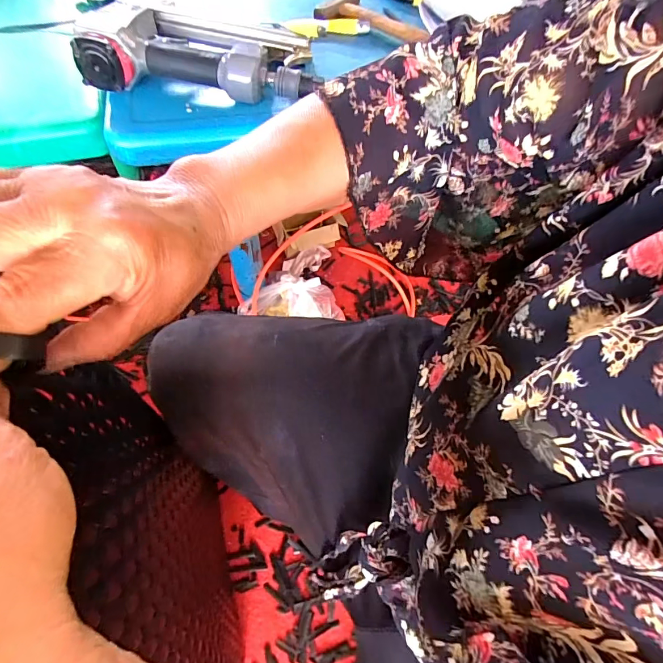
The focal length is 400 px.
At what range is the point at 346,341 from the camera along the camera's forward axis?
0.358 m

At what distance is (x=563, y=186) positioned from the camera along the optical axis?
0.232 m

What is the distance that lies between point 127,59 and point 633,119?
0.462 m

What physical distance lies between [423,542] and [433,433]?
0.063 m

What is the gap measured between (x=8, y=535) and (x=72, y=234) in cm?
9.4

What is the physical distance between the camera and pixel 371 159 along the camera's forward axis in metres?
0.243

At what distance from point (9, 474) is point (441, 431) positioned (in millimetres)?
220

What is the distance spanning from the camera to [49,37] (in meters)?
0.535

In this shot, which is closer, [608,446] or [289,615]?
[608,446]

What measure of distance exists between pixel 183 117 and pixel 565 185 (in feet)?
1.294

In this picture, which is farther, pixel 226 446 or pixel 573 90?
pixel 226 446

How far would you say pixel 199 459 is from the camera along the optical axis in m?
0.386

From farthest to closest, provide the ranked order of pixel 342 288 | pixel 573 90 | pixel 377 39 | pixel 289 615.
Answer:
1. pixel 342 288
2. pixel 289 615
3. pixel 377 39
4. pixel 573 90

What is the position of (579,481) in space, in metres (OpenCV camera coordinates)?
(0.102, 0.062, 0.177)

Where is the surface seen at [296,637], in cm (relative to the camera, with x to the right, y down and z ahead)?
(-5.7, 46.8, 63.5)

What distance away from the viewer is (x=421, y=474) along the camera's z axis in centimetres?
26.3

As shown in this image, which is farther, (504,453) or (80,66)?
(80,66)

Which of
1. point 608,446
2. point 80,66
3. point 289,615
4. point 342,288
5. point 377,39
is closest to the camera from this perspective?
point 608,446

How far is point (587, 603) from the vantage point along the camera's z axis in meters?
0.149

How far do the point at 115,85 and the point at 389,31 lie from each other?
0.376 meters

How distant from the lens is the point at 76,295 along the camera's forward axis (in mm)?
138

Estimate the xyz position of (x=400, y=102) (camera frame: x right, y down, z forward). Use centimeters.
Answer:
(4.0, -13.7, 23.8)

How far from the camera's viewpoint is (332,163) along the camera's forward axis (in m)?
0.234
